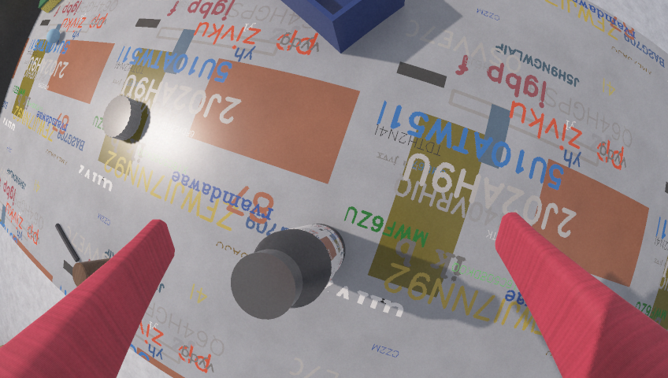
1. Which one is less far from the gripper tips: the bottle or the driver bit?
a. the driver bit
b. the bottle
b. the bottle
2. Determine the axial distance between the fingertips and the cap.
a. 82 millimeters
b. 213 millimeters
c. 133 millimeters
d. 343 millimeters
b. 213 millimeters
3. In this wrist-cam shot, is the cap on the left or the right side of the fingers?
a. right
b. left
b. left
